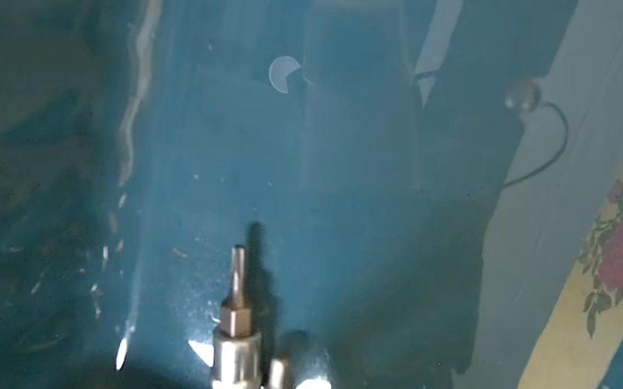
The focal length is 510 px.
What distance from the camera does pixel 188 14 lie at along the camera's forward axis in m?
0.092

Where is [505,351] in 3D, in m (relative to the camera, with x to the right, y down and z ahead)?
(0.038, 0.029, 0.105)

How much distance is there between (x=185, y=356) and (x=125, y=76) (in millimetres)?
57

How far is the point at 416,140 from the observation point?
0.097m

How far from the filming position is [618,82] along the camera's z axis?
0.092 m

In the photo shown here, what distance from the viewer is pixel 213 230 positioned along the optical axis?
0.338 feet

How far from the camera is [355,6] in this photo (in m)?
0.091

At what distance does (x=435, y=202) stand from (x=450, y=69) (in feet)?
0.075

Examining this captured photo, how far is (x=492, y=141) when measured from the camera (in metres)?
0.096

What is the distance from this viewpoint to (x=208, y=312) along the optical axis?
10.8 cm

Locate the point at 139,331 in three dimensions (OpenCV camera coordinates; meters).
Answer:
(-0.038, 0.028, 0.109)

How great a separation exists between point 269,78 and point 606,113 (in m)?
0.059

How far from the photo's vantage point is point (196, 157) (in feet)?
0.325

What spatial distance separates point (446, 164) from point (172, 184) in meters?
0.053

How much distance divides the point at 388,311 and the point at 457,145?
3.4 centimetres

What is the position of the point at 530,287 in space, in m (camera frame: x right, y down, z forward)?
(0.042, 0.017, 0.102)

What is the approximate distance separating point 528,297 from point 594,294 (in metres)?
0.012

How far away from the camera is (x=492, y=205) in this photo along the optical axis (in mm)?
99
